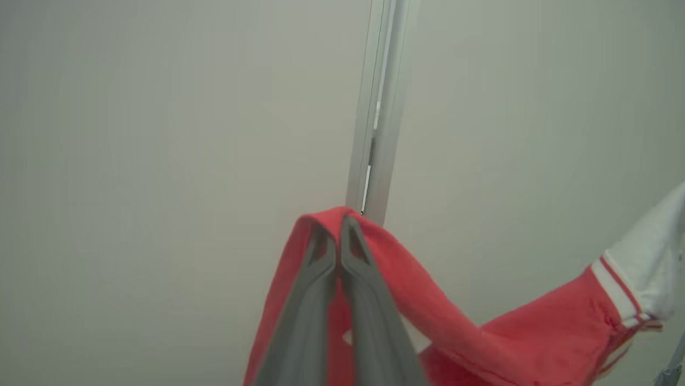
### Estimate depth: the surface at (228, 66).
around 0.372 m

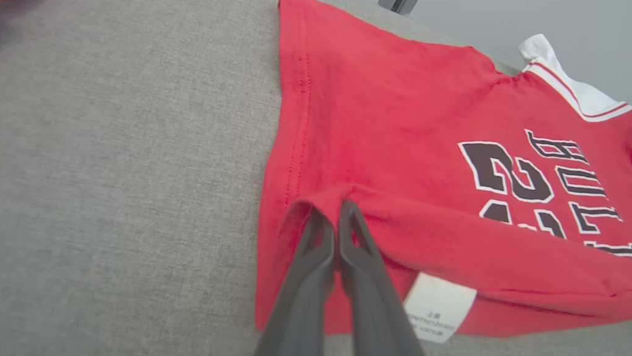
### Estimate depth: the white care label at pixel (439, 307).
around 0.131 m

